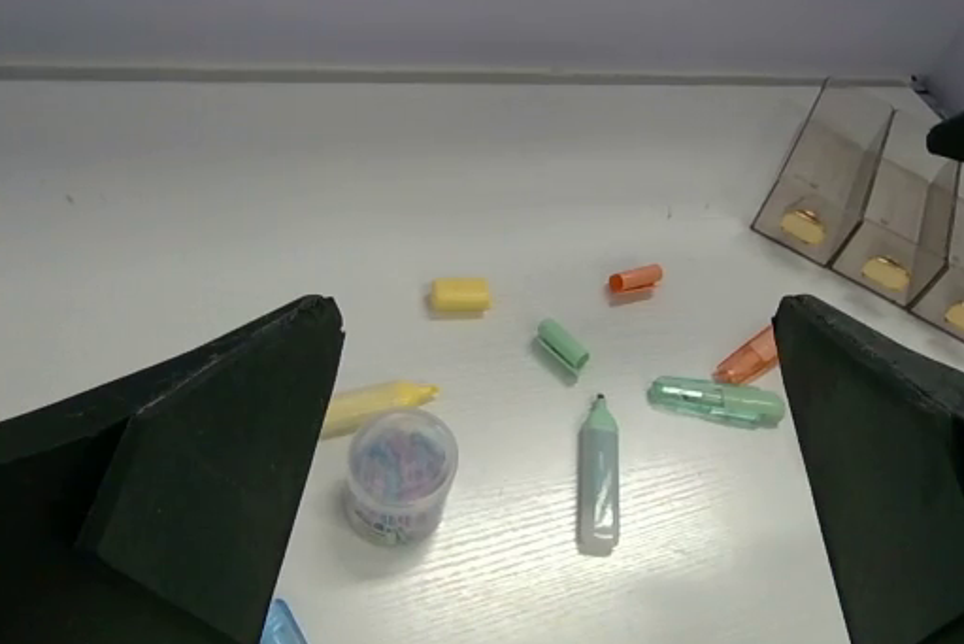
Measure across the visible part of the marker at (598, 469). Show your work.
True span ≈ 10.5 cm
Endpoints: (598, 393), (598, 556)
Apparent span = 556 - 393 = 163 px
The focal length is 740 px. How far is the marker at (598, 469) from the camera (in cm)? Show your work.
Distance = focal length * true span / apparent span = 740 * 10.5 / 163 = 47.7 cm
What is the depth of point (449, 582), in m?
0.404
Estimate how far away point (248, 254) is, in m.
0.517
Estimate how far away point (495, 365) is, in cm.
50.7
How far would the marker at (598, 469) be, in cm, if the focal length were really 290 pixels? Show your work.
Distance = focal length * true span / apparent span = 290 * 10.5 / 163 = 18.7 cm
